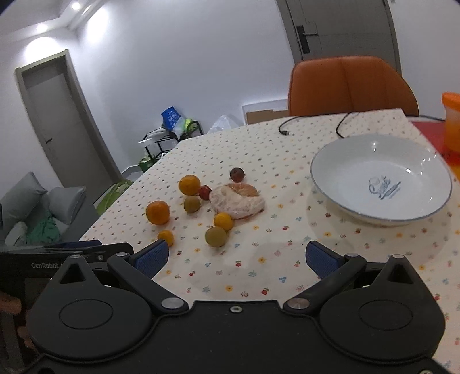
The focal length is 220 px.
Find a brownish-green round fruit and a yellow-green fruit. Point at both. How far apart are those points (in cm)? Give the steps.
Brownish-green round fruit: at (237, 174), depth: about 36.8 cm
Yellow-green fruit: at (216, 235), depth: about 25.6 cm
Gap across the image: about 8.6 cm
Depth gap = 36.8 - 25.6 = 11.2 cm
Total distance = sqrt(gap across the image^2 + depth gap^2) = sqrt(8.6^2 + 11.2^2) = 14.1 cm
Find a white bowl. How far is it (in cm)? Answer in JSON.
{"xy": [385, 179], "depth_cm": 25.8}
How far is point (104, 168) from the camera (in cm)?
252.6
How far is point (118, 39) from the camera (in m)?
1.620
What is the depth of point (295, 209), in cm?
27.9
